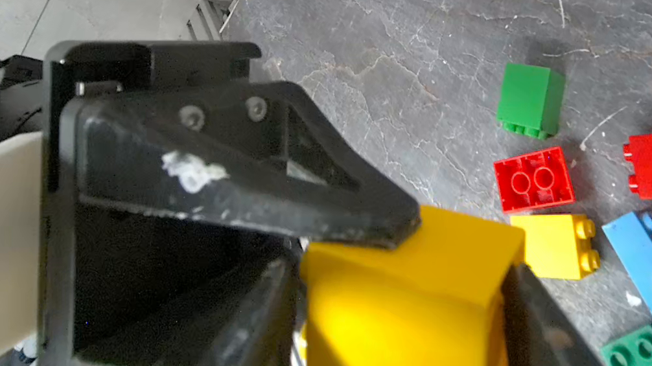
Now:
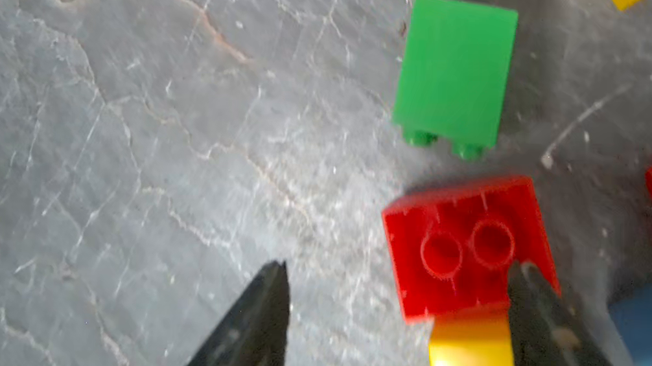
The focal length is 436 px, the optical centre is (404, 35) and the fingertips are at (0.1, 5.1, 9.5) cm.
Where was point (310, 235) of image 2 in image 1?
[465, 185]
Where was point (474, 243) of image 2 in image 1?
[535, 178]
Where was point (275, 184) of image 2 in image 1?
[449, 159]
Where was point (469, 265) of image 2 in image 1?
[533, 188]
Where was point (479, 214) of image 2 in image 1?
[538, 164]
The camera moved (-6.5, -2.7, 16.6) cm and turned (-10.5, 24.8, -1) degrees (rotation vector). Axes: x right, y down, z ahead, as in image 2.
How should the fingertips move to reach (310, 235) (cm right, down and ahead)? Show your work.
In image 1: (465, 185)
Lens distortion: small
With the camera's turn undone = (465, 185) rotated by (10.5, -24.8, 1) degrees = (271, 102)
Shift in y = 102 − 235 = -133 px
Pixels from centre = 102 − 35 = 67 px
Depth = (focal length × move down − pixels from centre × move ahead) / shift = (436 × (-2.7) − 67 × 16.6) / (-133) = (-1177.2 − 1112.2) / (-133) = -2289.4 / (-133) = 17.2 cm
Right of the camera ≈ -3.7 cm
Down from the camera ≈ 7.4 cm
From the fingertips = (right, down, depth) − fingertips = (-3.7, 7.4, 17.2) − (0.1, 5.1, 9.5) = (-3.8, 2.3, 7.7) cm
Between the fingers? no
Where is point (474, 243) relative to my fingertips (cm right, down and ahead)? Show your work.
In image 1: (535, 178)
Lens distortion: small
With the camera's turn undone = (535, 178) rotated by (10.5, -24.8, 1) degrees = (339, 90)
Shift in y = 90 − 243 = -153 px
Pixels from centre = 90 − 35 = 55 px
Depth = (focal length × move down − pixels from centre × move ahead) / shift = (436 × (-2.7) − 55 × 16.6) / (-153) = (-1177.2 − 913) / (-153) = -2090.2 / (-153) = 13.7 cm
Right of the camera ≈ 2.2 cm
Down from the camera ≈ 6.1 cm
From the fingertips = (right, down, depth) − fingertips = (2.2, 6.1, 13.7) − (0.1, 5.1, 9.5) = (2.1, 1.0, 4.2) cm
Between the fingers? no
